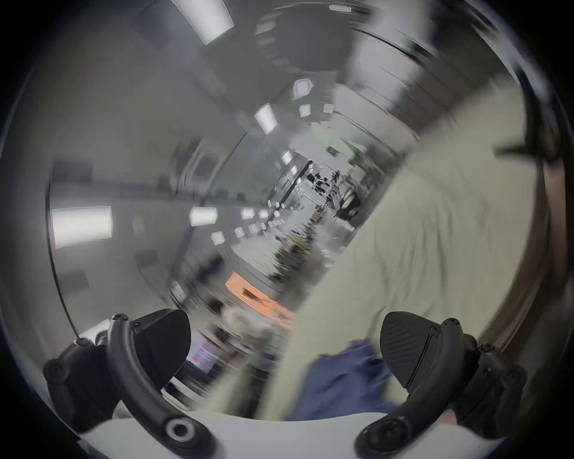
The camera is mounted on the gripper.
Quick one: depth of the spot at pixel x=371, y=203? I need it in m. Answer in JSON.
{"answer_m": 3.237}
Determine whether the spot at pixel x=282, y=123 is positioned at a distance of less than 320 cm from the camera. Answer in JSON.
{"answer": false}
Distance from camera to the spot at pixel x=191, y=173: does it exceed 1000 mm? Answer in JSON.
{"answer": true}
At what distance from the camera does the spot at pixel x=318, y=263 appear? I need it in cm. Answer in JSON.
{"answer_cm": 505.2}
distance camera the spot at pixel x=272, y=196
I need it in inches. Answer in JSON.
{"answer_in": 345.2}
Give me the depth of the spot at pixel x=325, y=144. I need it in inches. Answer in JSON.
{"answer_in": 230.6}
